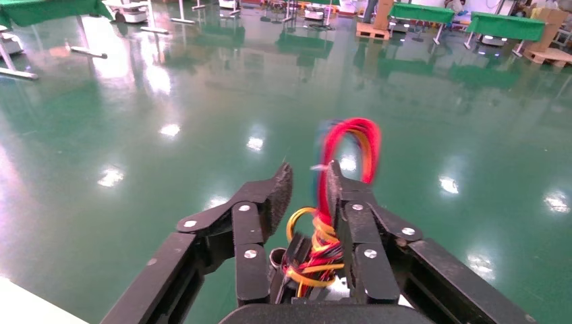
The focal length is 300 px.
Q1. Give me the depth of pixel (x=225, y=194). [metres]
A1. 1.83 meters

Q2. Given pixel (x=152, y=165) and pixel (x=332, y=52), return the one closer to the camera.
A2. pixel (x=152, y=165)

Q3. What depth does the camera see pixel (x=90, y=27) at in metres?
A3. 4.61 meters

